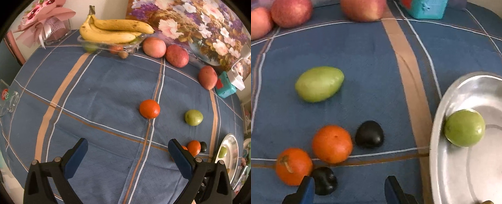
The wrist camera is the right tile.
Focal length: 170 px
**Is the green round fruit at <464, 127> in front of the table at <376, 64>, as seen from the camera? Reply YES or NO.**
YES

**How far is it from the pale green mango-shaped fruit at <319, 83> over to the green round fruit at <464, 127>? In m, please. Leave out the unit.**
0.149

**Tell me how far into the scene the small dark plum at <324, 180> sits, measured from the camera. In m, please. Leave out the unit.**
0.127

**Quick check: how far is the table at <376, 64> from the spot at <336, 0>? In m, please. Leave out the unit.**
0.210

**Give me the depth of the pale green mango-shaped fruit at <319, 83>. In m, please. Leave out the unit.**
0.163

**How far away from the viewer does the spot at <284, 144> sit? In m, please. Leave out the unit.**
0.155

